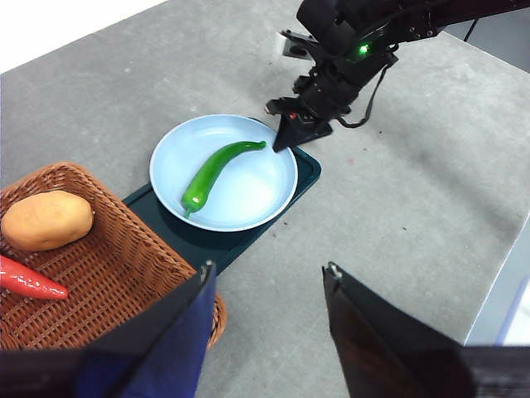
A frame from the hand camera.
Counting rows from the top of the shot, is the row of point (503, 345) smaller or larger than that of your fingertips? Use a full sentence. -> The row number is larger for point (503, 345).
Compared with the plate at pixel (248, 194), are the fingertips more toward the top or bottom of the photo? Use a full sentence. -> The fingertips are closer to the bottom edge than the plate at pixel (248, 194).
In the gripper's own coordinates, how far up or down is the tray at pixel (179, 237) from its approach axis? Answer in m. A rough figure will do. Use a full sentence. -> In gripper coordinates, the vertical correction needed to align with the tray at pixel (179, 237) is 0.14 m down.
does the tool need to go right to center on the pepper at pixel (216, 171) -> no
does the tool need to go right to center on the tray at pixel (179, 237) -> no
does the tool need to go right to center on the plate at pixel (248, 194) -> no
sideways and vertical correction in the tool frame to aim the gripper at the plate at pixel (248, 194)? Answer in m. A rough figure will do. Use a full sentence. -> The alignment correction needed for the plate at pixel (248, 194) in the gripper's frame is 0.03 m to the left and 0.11 m down.
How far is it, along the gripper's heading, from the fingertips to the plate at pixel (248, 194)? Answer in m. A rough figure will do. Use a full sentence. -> Only counting the approach direction, the plate at pixel (248, 194) is forward of the fingertip plane by 0.38 m.
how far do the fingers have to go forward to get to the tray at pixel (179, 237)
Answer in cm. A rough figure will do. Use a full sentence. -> To be level with the tray at pixel (179, 237), the gripper must still advance 32 cm.
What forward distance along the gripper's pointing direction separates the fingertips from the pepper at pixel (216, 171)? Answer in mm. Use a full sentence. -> Looking down the gripper's axis, the fingertips are behind the pepper at pixel (216, 171) by 390 mm.
